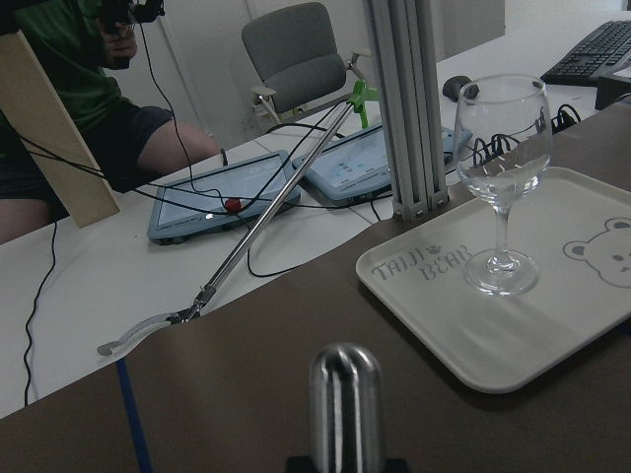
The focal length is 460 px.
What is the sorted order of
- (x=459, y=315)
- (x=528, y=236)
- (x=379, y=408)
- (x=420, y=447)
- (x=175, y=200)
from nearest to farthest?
(x=379, y=408)
(x=420, y=447)
(x=459, y=315)
(x=528, y=236)
(x=175, y=200)

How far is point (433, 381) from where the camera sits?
38.4cm

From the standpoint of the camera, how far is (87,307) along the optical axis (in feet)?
2.412

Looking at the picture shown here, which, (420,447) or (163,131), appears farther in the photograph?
(163,131)

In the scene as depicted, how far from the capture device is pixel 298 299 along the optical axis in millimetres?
504

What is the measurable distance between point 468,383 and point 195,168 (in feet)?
2.813

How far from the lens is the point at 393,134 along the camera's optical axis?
507mm

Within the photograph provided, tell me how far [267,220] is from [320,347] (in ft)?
1.109

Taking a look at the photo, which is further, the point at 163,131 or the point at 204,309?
the point at 163,131

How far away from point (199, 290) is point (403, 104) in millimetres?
415

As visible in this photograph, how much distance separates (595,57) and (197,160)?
3.304ft

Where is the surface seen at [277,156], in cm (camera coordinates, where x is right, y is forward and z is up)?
(-8.4, 100.5, 18.2)

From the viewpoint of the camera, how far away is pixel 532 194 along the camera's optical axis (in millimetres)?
563

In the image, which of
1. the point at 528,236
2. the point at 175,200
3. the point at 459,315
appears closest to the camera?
the point at 459,315

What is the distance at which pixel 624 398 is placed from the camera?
336 millimetres

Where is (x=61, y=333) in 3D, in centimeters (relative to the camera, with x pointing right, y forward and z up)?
(-38.6, 69.4, -14.3)

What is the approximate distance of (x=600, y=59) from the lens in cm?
106.0

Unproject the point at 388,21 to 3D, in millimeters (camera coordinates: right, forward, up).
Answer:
(69, 437, 208)

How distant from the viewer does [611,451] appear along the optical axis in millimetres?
309

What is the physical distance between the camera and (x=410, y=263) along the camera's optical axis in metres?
0.509

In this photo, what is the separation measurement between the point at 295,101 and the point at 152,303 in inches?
64.39

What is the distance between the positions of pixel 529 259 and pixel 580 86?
755 millimetres

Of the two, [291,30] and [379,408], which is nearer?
[379,408]
